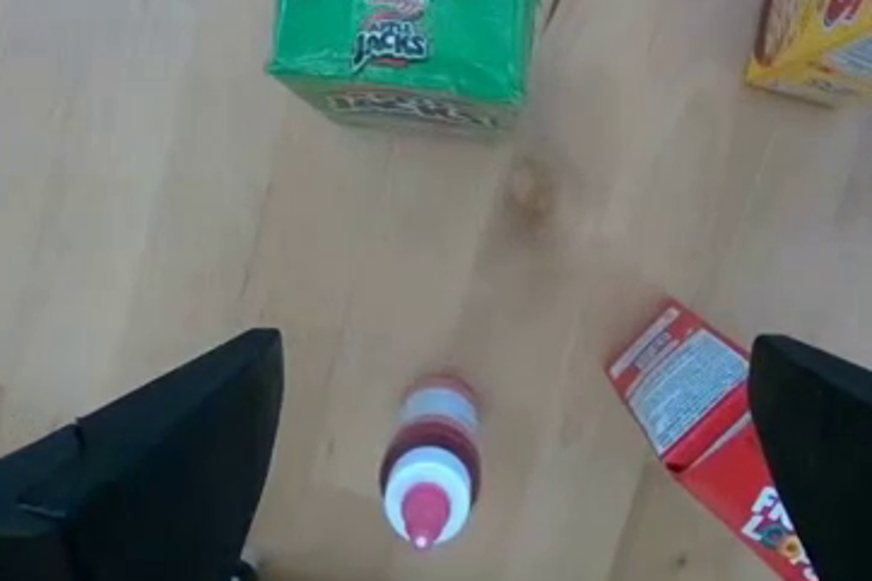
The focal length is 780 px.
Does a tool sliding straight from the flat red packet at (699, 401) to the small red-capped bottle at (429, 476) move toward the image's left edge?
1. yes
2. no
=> 1.
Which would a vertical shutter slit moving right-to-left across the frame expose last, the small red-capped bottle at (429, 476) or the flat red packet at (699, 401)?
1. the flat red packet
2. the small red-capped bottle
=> 2.
